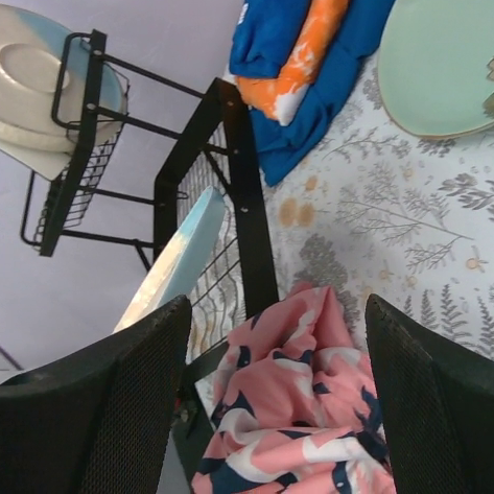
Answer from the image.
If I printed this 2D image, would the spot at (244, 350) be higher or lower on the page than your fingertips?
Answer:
lower
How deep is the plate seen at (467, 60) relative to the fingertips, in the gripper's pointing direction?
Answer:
251 millimetres
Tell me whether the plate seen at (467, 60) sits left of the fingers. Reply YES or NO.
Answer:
NO
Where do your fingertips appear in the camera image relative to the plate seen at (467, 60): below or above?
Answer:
below
